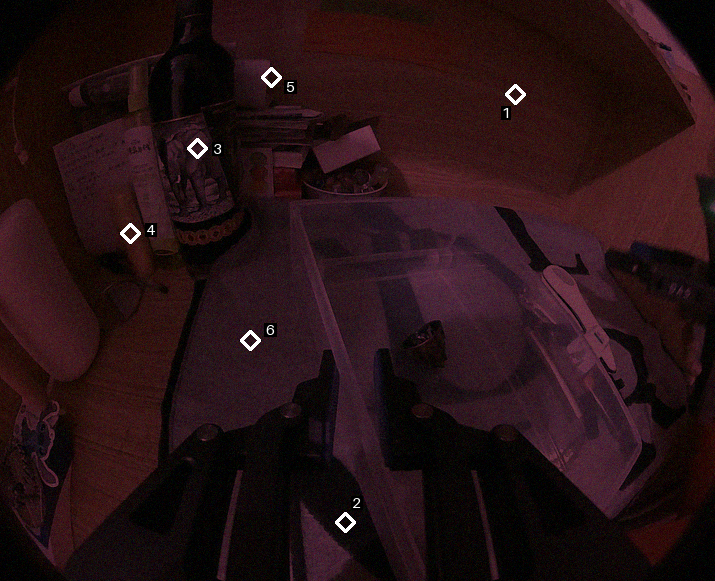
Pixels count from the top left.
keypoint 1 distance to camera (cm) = 29
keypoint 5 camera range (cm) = 27
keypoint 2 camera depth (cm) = 12
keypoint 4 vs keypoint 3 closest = keypoint 3
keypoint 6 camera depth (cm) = 20
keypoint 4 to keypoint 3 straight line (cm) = 13
